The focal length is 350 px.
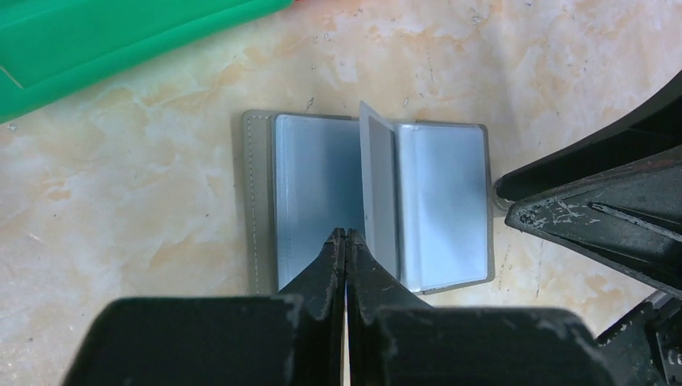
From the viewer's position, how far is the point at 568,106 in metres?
0.275

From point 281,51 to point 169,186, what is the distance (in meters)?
0.087

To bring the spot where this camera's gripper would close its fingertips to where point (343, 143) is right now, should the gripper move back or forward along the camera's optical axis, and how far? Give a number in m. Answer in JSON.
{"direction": "forward", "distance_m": 0.029}

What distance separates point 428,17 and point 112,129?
0.187 meters

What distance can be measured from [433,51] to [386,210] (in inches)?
4.43

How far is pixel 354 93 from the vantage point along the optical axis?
0.637ft

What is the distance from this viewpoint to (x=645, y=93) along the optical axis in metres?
0.325

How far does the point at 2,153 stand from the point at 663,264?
10.87 inches

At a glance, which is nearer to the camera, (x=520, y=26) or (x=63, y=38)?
(x=63, y=38)

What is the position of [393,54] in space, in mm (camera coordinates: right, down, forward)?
(28, -83, 206)

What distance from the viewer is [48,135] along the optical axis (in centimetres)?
13.6

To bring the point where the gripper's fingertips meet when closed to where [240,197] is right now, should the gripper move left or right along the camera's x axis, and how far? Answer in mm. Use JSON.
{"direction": "left", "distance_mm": 51}

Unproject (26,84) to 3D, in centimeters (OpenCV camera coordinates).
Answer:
(-10.0, -3.4, 10.7)

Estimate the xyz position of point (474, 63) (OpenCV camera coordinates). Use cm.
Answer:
(8.6, -8.7, 23.3)

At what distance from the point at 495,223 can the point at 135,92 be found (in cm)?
22.3

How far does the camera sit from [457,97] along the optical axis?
0.226 m

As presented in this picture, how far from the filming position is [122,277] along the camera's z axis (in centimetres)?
14.5

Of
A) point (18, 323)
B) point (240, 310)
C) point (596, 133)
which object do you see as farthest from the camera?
point (596, 133)

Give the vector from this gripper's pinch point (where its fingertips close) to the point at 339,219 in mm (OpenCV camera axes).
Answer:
(-4, -6, 26)

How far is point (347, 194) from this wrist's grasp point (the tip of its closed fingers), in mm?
34

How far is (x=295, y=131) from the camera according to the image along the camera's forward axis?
17.0 cm

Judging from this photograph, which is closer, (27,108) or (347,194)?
(27,108)

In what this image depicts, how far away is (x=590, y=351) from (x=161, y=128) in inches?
6.56

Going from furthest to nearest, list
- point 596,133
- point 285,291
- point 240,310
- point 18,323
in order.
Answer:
point 596,133
point 18,323
point 285,291
point 240,310

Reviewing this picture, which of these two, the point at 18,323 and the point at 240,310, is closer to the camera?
the point at 240,310

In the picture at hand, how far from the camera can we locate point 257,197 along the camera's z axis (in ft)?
0.559

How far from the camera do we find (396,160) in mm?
192
